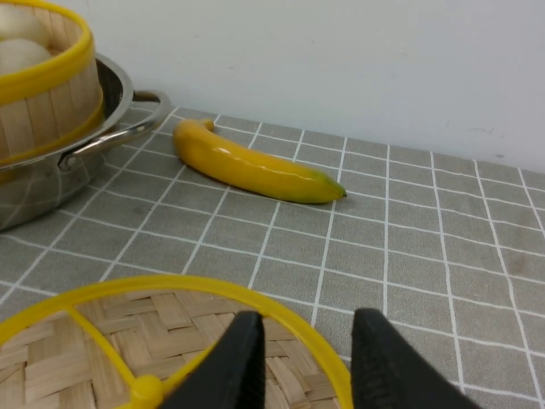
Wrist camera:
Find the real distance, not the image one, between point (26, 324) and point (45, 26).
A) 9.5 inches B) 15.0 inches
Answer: A)
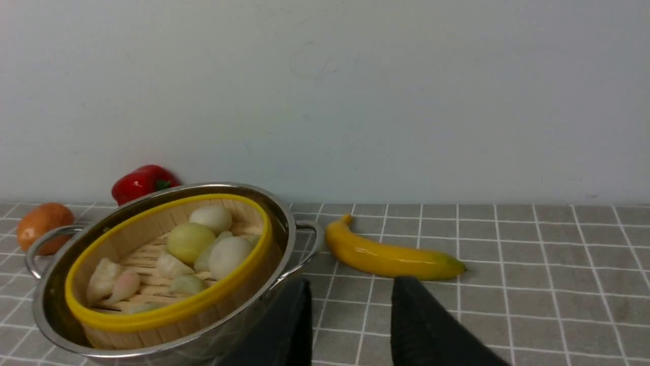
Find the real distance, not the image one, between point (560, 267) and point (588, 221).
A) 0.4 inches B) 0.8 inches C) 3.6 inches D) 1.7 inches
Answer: C)
